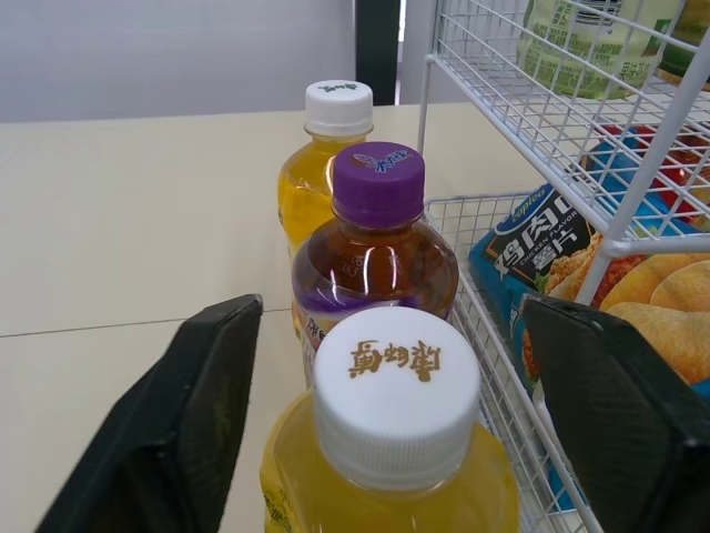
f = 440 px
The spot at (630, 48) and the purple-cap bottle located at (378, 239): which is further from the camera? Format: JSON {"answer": "spot at (630, 48)"}
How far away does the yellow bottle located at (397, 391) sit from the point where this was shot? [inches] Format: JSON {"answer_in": 2.8}
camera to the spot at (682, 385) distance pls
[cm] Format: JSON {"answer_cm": 6.2}
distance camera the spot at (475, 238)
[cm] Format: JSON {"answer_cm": 34.3}
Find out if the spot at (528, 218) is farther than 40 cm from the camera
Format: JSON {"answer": false}
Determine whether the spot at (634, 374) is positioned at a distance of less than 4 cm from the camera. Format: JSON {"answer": false}
